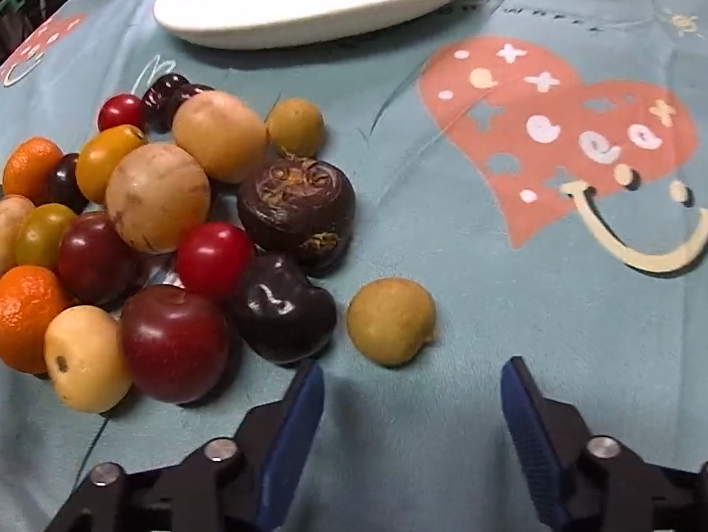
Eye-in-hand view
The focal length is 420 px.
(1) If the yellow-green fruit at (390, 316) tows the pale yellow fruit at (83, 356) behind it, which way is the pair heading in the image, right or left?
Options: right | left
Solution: right
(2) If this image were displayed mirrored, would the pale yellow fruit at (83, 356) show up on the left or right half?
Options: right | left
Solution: right
